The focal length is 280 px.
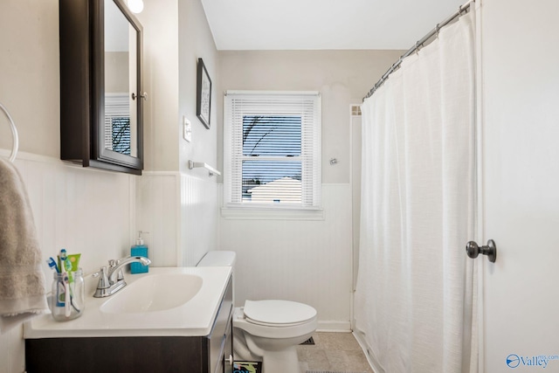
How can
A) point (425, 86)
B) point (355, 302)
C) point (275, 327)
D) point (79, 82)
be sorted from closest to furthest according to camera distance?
1. point (79, 82)
2. point (425, 86)
3. point (275, 327)
4. point (355, 302)

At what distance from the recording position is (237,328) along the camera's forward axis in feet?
5.98

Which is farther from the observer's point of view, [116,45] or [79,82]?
[116,45]

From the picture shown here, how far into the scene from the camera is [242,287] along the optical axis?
2.46 metres

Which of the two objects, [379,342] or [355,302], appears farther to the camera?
[355,302]

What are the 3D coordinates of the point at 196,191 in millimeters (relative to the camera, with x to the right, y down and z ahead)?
(-499, 31, 1703)

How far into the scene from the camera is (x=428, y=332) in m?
1.33

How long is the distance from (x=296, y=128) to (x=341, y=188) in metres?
0.66

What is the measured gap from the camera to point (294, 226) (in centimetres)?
247

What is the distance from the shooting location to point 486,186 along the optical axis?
1.01 meters

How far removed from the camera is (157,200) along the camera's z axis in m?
1.38

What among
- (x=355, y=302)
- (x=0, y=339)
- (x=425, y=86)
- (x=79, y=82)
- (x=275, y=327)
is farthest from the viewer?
(x=355, y=302)

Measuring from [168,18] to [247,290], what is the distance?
6.69ft

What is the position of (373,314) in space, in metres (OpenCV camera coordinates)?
(0.65, 0.89, 1.98)

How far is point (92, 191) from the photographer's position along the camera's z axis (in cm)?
104

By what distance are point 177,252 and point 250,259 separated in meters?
1.16

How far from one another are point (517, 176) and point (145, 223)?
148 centimetres

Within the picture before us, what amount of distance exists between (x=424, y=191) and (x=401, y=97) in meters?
0.58

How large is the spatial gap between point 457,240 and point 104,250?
1.39m

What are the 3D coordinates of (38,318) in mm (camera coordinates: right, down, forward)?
(-653, 358, 772)

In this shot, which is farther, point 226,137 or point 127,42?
point 226,137

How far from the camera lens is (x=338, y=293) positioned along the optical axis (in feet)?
8.04

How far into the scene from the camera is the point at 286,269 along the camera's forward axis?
246 cm
